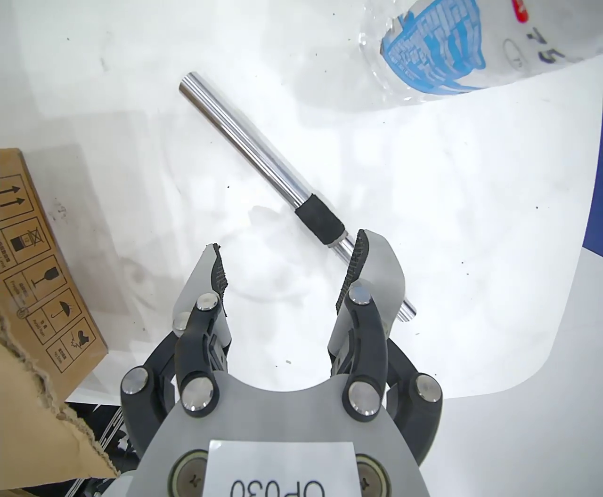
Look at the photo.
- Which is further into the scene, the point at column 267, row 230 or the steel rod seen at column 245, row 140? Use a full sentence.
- Checking the point at column 267, row 230 against the steel rod seen at column 245, row 140, the farther from the camera turns out to be the point at column 267, row 230.
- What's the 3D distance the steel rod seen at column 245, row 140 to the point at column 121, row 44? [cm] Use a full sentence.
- The distance from the steel rod seen at column 245, row 140 to the point at column 121, row 44 is 9.8 centimeters.
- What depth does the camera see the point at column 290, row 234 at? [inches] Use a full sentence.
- Measured from the camera, the point at column 290, row 234 is 6.8 inches away.
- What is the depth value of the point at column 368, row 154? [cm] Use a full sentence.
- Measured from the camera, the point at column 368, row 154 is 14.2 centimeters away.
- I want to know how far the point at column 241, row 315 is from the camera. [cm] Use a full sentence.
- In this image, the depth of the point at column 241, row 315 is roughly 21.4 centimeters.
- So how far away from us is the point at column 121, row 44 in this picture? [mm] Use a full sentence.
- The estimated depth of the point at column 121, row 44 from the camera is 132 millimeters.
